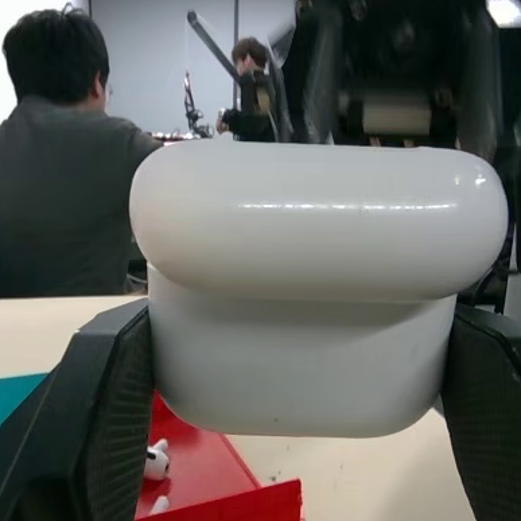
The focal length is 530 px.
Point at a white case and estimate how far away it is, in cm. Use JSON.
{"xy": [321, 302], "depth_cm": 8.3}
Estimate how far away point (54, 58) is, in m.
1.007
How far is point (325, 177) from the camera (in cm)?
7.4
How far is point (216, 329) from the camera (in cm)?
8.5
